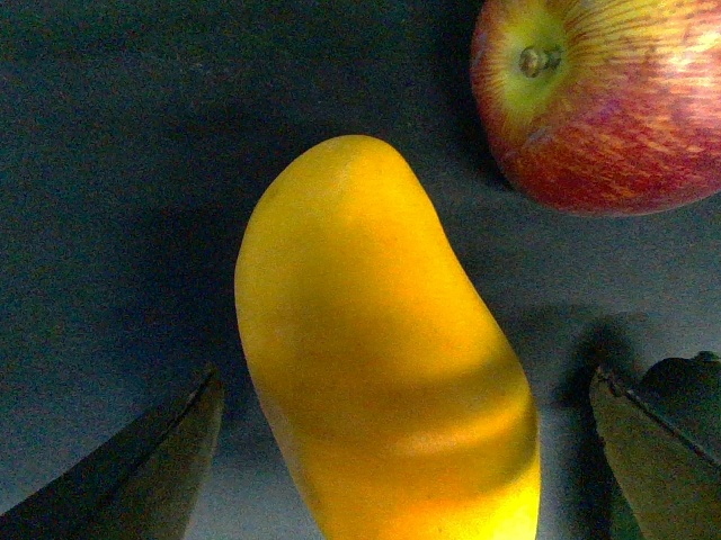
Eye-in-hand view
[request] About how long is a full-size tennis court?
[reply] About 24 metres
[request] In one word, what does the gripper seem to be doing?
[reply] Grasping
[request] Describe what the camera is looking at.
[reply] A smooth, yellow-orange, mango-like object lies on a dark surface between two gripper fingers. A red and yellow apple sits at the upper right, and a dark object is partly visible at the lower right edge.
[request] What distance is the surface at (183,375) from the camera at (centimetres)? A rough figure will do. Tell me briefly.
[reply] The surface at (183,375) appears at a camera distance of 13 cm.
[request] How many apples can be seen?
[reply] There is one apple in view.
